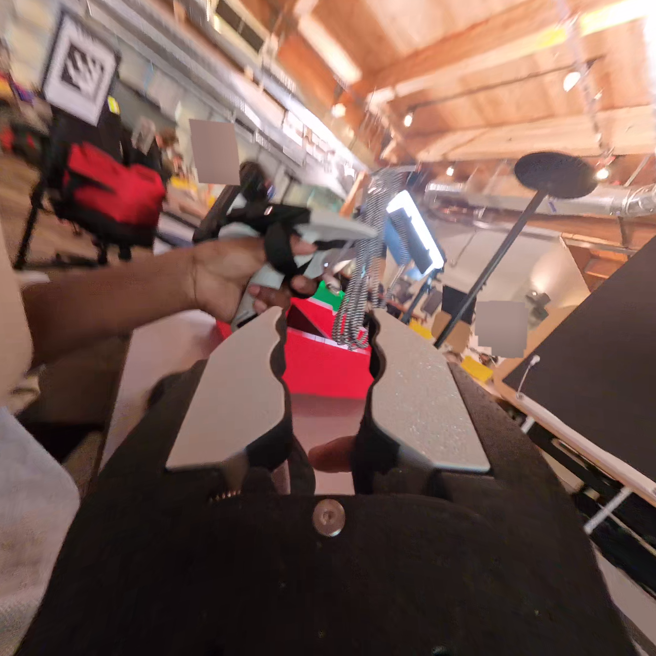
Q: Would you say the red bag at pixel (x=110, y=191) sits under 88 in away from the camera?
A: Yes.
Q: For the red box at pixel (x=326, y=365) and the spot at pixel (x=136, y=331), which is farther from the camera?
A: red box at pixel (x=326, y=365)
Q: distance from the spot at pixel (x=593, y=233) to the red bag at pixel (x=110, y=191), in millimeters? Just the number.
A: 5746
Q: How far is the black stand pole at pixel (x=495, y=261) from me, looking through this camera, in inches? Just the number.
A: 63.1
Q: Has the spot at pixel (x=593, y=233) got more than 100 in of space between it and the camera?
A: Yes.
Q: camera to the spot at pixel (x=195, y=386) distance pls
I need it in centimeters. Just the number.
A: 8.2
